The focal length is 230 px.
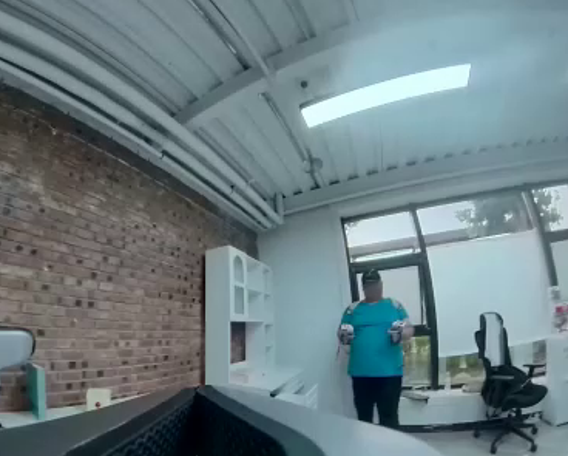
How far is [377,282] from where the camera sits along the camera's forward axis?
2.000 meters

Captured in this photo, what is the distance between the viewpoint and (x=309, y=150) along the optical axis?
2.014 metres

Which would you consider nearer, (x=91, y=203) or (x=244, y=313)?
(x=91, y=203)

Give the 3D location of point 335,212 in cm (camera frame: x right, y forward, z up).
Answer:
(62.3, 296.2, 18.9)

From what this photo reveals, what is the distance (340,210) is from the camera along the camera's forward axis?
116.14 inches

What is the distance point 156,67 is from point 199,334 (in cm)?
202.5

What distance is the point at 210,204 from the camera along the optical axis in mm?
2286

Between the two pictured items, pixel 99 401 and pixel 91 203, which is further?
pixel 91 203

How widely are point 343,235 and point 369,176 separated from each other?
73.6 cm

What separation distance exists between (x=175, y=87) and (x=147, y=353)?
6.097 ft

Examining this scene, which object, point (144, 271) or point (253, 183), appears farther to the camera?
point (253, 183)

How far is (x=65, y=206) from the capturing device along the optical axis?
0.901 m

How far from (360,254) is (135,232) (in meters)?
2.464

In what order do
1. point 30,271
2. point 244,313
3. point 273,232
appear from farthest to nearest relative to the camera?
point 273,232 > point 244,313 > point 30,271

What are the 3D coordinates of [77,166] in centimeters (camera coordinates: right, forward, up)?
(-115.1, 101.7, 42.6)

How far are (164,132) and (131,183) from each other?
430 mm

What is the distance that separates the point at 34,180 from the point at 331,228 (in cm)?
281.0

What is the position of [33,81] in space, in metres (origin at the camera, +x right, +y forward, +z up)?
(-1.164, 0.676, 0.858)

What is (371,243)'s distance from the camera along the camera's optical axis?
289.9 centimetres

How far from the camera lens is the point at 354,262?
288.3 centimetres

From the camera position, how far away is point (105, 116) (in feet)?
3.675

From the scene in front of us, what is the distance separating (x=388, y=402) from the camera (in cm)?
166.4

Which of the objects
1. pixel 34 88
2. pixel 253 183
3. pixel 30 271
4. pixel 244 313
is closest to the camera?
pixel 30 271
